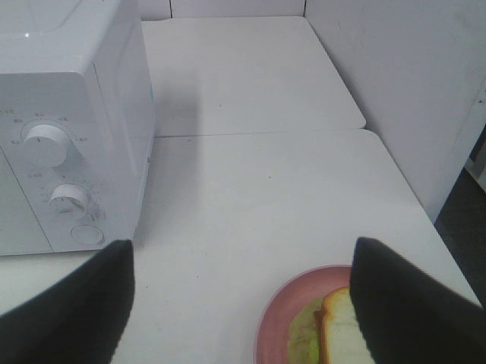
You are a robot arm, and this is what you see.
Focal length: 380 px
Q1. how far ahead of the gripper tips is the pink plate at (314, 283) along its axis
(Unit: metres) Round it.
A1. Close to 0.25 m.

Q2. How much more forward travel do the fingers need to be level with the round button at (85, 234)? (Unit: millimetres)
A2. Something like 289 mm.

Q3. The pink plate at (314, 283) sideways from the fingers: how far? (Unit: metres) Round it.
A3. For the pink plate at (314, 283): 0.08 m right.

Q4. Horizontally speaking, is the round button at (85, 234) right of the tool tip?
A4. no

